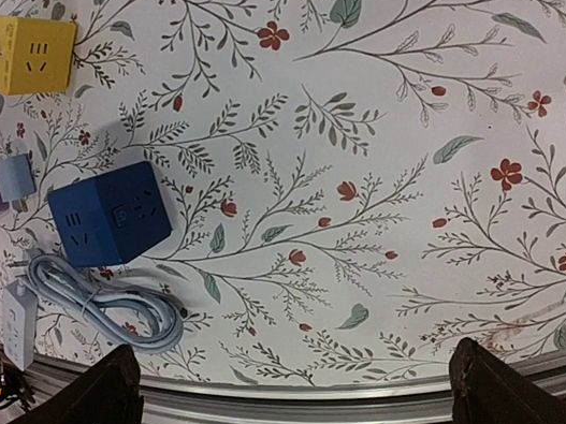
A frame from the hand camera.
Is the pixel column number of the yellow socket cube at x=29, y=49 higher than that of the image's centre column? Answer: no
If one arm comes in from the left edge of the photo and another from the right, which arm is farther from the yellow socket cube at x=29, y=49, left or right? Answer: right
